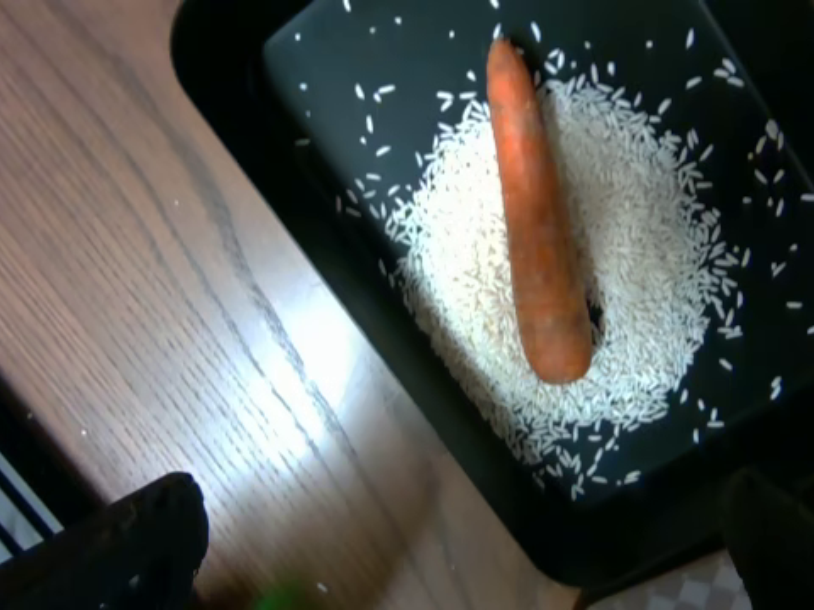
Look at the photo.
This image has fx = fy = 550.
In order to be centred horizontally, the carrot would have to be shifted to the left.
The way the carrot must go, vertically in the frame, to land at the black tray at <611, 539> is down.
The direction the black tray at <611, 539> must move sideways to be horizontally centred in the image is left.
